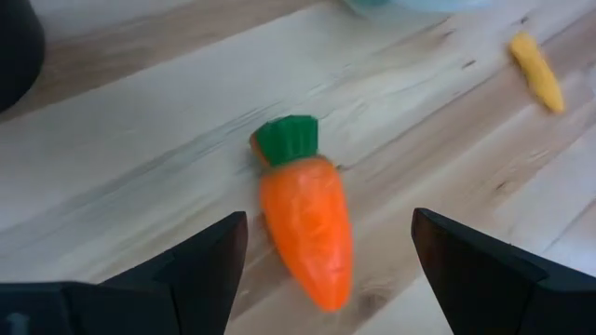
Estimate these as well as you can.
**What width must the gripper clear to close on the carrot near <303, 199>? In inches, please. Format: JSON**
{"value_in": 1.4}

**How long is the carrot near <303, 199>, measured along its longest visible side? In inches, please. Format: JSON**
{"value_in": 3.6}

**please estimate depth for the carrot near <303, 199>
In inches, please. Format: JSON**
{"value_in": 5.1}

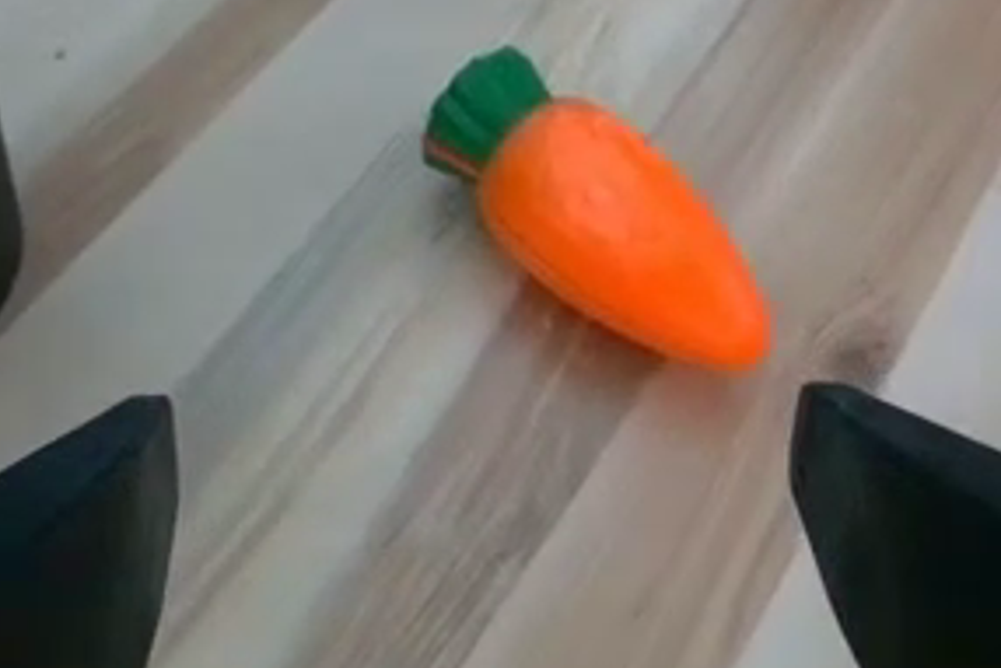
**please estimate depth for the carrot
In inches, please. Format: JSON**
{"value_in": 9.5}

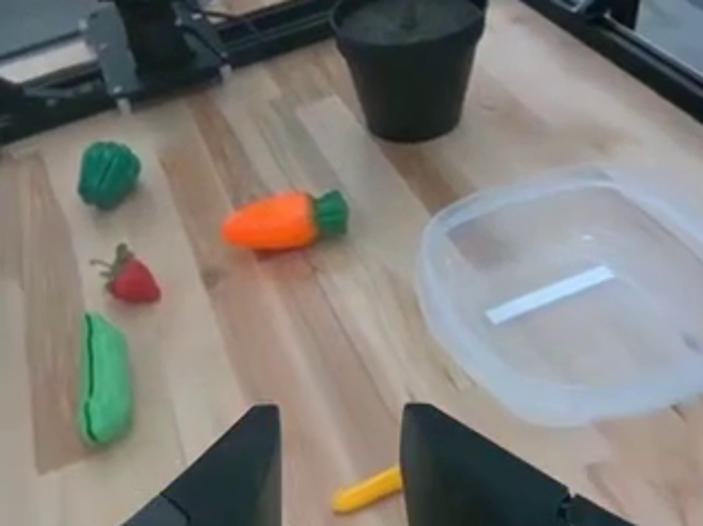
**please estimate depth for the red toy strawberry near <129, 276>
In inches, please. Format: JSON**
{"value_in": 19.8}

